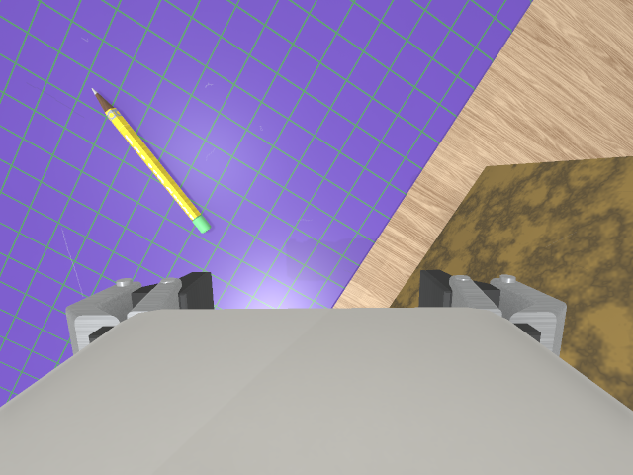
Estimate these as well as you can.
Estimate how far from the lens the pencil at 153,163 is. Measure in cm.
21.8 cm from the camera.
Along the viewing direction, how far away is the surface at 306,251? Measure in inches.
Somewhere near 9.6 in.
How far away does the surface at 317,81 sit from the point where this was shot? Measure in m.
Close to 0.219 m.
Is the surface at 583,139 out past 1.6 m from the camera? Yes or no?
No.
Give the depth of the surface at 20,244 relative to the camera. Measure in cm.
23.5 cm from the camera.
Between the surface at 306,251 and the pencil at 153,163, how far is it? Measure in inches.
Roughly 5.1 in in a straight line.
